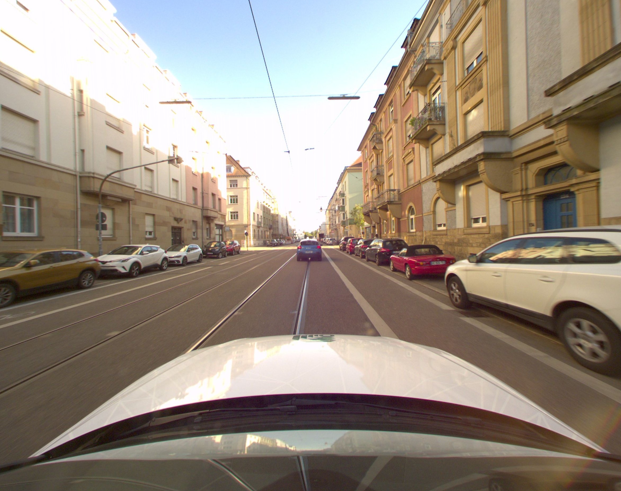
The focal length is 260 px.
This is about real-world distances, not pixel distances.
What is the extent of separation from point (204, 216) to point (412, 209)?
22.6 m

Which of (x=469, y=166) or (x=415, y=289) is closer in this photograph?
(x=415, y=289)

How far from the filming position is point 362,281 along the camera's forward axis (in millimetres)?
9214

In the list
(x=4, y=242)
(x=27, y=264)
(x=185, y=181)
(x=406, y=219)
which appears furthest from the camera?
(x=185, y=181)

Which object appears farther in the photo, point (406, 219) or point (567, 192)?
point (406, 219)

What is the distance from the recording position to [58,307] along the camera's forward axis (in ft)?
21.8

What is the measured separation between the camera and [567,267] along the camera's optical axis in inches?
130

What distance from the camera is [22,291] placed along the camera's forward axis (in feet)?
25.0

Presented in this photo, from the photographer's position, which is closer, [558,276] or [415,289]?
[558,276]

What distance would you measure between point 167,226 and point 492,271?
23.6 m

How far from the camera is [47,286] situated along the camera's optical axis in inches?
327

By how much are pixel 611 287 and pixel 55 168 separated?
1888 cm

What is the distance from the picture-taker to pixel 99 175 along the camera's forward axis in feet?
46.9

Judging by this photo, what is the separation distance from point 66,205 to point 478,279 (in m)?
17.9

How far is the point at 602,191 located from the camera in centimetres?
629

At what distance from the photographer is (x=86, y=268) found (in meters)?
9.64

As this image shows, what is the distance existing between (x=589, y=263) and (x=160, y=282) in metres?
11.6

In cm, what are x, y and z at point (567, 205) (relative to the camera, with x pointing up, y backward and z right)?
(124, -804, 803)

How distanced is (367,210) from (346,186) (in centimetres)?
2554

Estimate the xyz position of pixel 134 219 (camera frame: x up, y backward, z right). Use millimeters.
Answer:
(1812, -18119, -12463)

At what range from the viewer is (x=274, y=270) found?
40.9ft

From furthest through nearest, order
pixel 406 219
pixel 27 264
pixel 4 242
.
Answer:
pixel 406 219
pixel 4 242
pixel 27 264

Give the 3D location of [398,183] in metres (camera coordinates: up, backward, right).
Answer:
(5.16, -21.35, 7.29)
